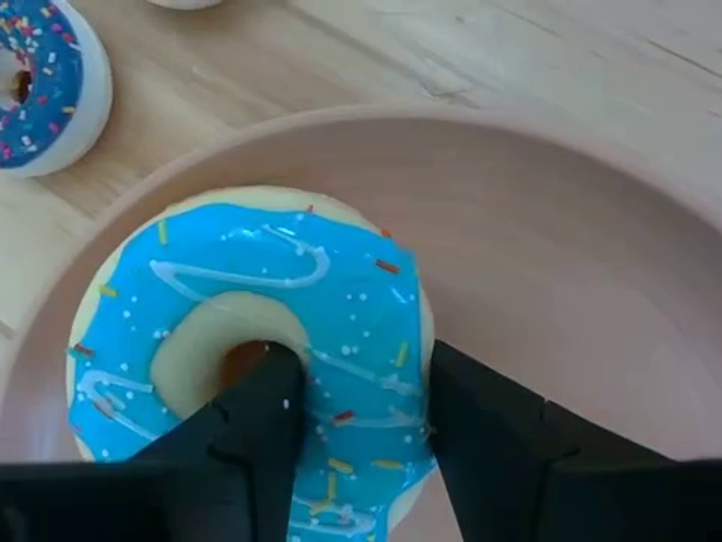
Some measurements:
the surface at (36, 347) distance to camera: 11.2 cm
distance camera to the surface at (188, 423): 6.6 cm
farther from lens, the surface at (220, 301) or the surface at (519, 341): The surface at (519, 341)
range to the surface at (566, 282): 10.9 cm
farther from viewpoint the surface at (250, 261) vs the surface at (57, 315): The surface at (57, 315)
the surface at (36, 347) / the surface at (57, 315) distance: 1.0 cm
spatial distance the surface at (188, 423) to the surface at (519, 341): 7.7 cm
